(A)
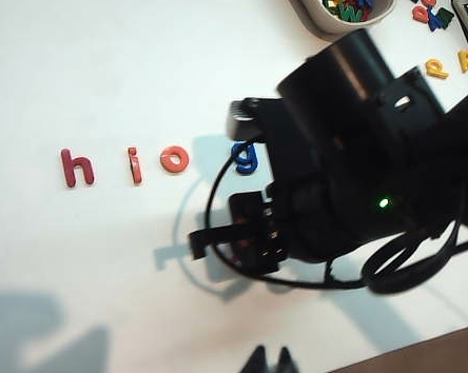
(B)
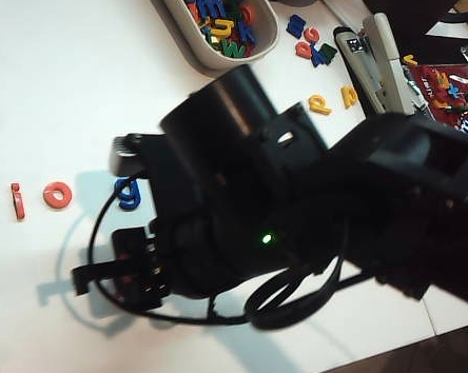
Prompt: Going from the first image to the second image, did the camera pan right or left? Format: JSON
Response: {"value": "right"}

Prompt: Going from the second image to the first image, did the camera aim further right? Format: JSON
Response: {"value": "no"}

